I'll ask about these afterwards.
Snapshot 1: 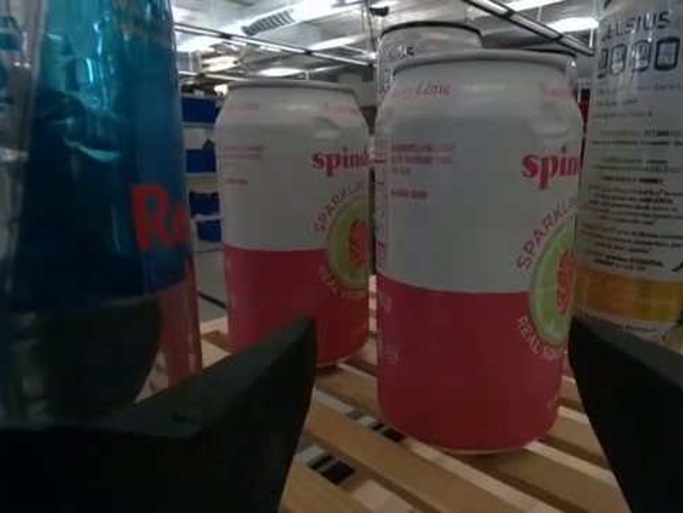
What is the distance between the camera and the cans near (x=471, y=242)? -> ~12.9cm
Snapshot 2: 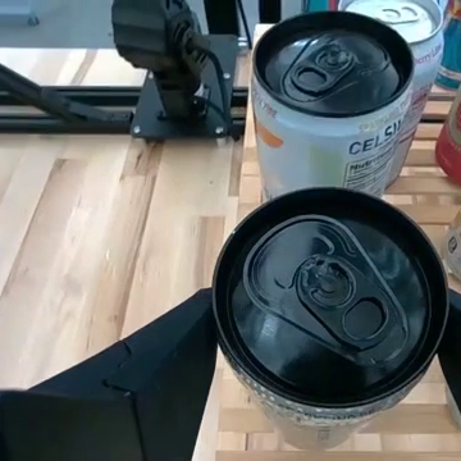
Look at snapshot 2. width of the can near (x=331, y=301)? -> ~5.4cm
